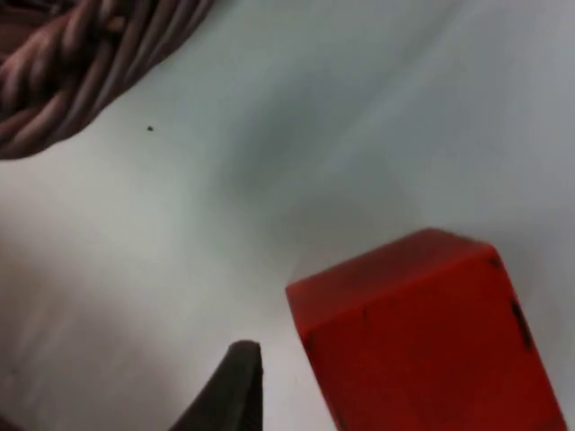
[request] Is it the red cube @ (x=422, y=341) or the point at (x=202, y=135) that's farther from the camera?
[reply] The point at (x=202, y=135).
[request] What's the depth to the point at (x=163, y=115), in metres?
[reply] Around 0.169 m.
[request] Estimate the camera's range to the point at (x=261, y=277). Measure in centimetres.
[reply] Around 17.4 cm.
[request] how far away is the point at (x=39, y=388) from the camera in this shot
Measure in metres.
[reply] Around 0.173 m.
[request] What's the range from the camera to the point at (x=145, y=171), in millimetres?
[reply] Around 170 mm.
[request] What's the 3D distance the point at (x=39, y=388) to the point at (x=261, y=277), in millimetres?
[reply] Around 77 mm.
